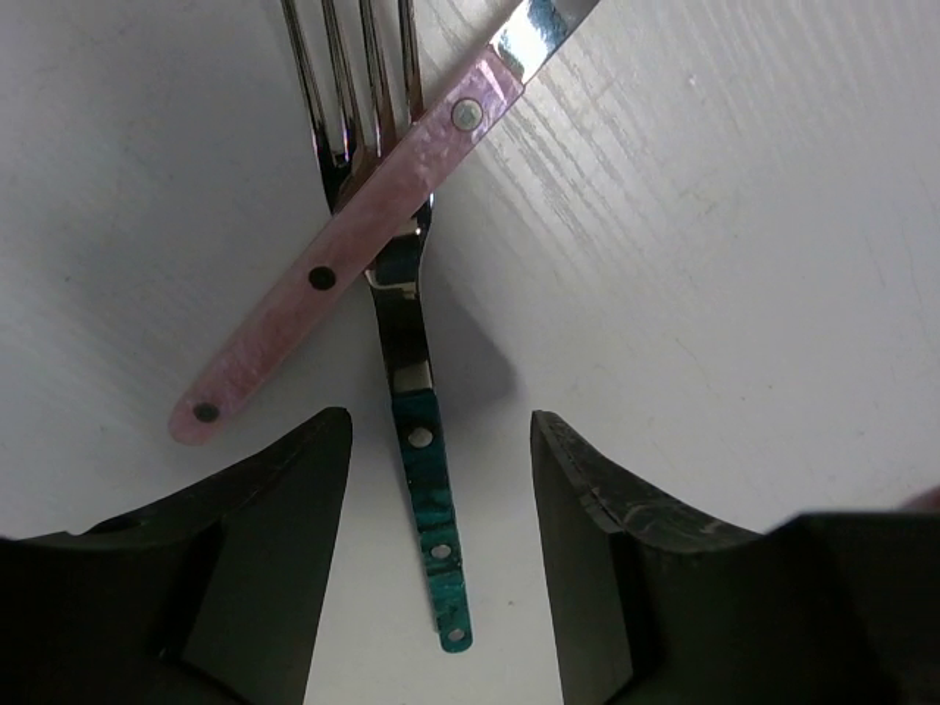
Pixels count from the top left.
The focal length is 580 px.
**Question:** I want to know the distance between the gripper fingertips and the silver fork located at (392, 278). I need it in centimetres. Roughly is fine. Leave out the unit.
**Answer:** 4

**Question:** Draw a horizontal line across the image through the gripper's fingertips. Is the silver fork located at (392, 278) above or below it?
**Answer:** above

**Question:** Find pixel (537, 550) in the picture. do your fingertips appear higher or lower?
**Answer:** higher

